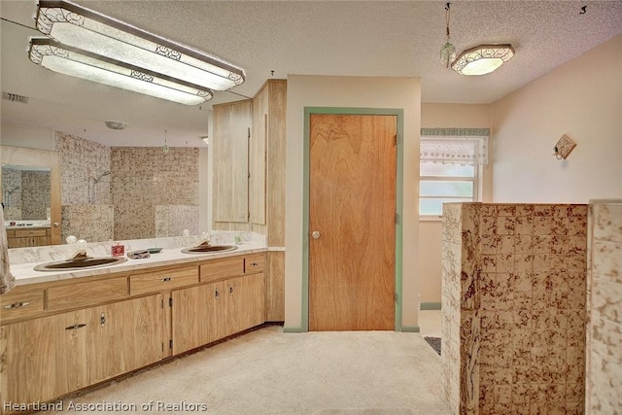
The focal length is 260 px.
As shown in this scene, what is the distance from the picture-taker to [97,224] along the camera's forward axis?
7.06 ft

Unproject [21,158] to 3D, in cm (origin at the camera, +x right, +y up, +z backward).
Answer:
(-204, 34, -185)

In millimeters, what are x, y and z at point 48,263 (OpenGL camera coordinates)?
(-1862, -399, -1854)

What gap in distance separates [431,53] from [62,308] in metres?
3.27

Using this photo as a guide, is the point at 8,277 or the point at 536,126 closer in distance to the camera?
the point at 8,277

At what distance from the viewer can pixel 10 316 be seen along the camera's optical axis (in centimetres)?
151

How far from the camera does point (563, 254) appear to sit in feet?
4.92

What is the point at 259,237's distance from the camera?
2822 millimetres

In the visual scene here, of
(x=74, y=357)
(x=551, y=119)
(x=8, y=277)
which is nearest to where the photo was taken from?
(x=8, y=277)

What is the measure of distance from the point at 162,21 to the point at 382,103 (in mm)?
1937

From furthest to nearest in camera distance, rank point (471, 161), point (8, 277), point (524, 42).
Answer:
point (471, 161), point (524, 42), point (8, 277)

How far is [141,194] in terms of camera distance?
2.28 m

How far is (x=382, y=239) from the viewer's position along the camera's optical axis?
262 centimetres

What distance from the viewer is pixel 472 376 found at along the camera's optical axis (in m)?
1.51

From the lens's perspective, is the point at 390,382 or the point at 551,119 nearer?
the point at 390,382

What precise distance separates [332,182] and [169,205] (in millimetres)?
1574

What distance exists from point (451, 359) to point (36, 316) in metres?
2.53

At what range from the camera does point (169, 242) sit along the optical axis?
2514 millimetres

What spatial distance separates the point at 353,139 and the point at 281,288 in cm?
169

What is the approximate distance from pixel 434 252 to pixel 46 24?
13.1 feet

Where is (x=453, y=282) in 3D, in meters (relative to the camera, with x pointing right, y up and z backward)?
(0.86, -0.45, -1.58)

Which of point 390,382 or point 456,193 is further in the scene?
point 456,193

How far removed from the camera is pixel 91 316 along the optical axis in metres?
1.75
